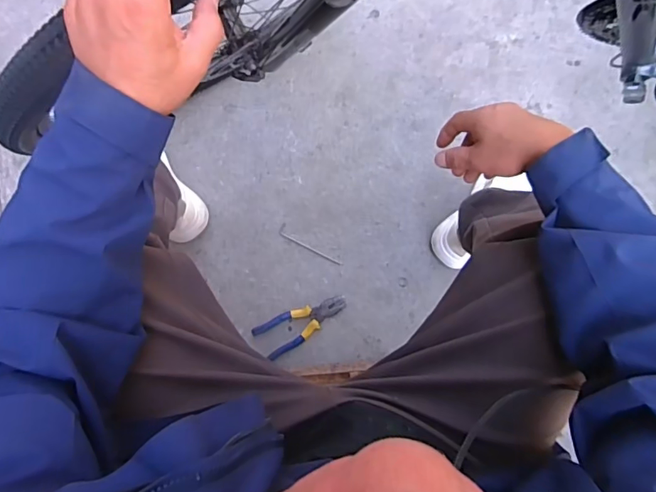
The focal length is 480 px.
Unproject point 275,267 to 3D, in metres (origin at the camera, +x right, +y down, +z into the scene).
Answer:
(-0.106, 0.042, 0.959)

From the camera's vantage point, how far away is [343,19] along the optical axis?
3.325ft

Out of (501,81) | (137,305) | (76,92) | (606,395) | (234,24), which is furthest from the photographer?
(501,81)

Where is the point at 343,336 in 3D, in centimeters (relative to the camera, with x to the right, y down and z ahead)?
(2.9, 18.0, 94.8)

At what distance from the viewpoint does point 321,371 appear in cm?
92.8

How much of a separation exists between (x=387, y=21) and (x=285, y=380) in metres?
0.816

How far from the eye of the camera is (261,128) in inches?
38.46

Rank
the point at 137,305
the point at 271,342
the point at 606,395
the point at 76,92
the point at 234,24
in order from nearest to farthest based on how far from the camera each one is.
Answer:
the point at 76,92 < the point at 606,395 < the point at 137,305 < the point at 234,24 < the point at 271,342

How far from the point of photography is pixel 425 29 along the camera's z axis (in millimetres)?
1031

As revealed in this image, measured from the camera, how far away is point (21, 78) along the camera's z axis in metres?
0.415

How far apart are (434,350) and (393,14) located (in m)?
0.783

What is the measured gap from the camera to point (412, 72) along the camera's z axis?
1.016 m

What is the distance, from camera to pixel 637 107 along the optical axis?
41.17 inches

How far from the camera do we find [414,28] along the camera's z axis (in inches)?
40.54

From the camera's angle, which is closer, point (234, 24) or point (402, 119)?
point (234, 24)

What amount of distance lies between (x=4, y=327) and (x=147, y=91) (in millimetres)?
214

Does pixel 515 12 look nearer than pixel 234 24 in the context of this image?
No

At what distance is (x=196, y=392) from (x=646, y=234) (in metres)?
0.443

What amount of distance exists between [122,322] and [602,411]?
39.7 centimetres

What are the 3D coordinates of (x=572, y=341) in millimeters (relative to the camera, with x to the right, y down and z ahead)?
(216, 84, 433)

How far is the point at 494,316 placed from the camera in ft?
1.679

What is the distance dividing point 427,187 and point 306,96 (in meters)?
0.317

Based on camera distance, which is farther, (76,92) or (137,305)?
(137,305)
